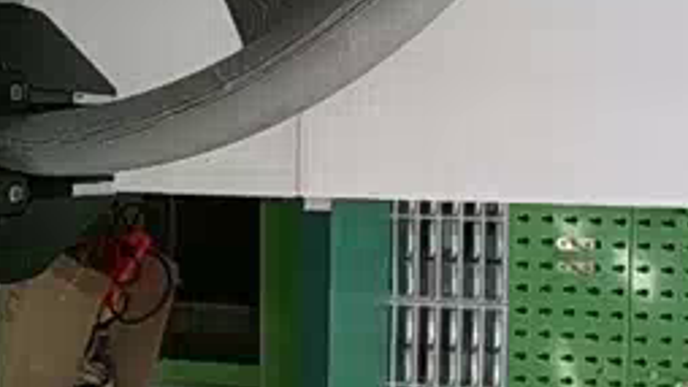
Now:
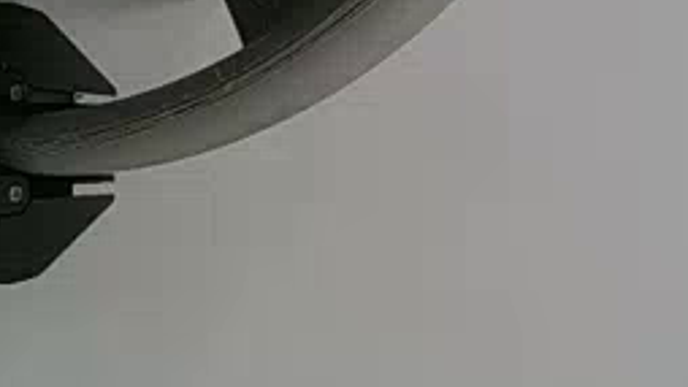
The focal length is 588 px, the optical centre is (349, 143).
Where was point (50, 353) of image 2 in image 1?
[477, 128]
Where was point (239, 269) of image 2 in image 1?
[638, 49]
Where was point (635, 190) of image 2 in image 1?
out of view
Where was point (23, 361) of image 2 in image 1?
[455, 136]
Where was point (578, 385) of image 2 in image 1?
out of view
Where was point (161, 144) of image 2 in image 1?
on the gripper
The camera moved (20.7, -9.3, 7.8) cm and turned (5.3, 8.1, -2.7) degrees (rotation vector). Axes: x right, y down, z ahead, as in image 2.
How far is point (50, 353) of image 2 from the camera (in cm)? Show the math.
In image 1: (477, 128)
Lens distortion: small
Corrected for the turn = (477, 128) rotated by (-5.3, -8.1, 2.7) degrees = (391, 186)
Shift in x = 391 - 50 = 341 px
Pixels from centre = 391 - 349 = 42 px
Depth = (focal length × move right - pixels from centre × move ahead) / shift = (588 × 20.7 - 42 × 7.8) / 341 = (12171.6 - 327.6) / 341 = 11844 / 341 = 34.7 cm
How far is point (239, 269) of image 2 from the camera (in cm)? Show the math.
In image 1: (638, 49)
Lens distortion: small
Corrected for the turn = (638, 49) rotated by (-5.3, -8.1, 2.7) degrees = (541, 119)
Shift in x = 541 - 239 = 302 px
Pixels from centre = 541 - 349 = 192 px
Depth = (focal length × move right - pixels from centre × move ahead) / shift = (588 × 20.7 - 192 × 7.8) / 302 = (12171.6 - 1497.6) / 302 = 10674 / 302 = 35.3 cm
